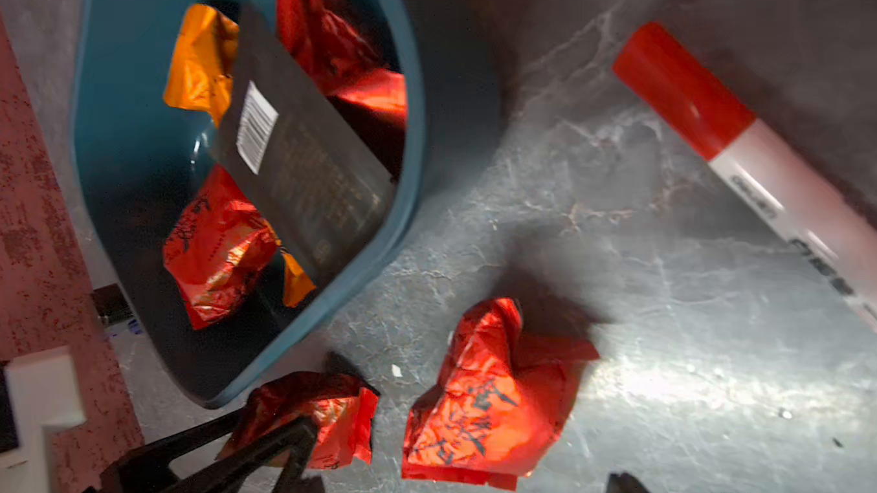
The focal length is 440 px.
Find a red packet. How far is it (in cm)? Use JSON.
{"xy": [485, 424], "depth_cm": 15.5}
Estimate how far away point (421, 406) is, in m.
0.175
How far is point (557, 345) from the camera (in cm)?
15.9
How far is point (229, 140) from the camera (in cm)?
19.4
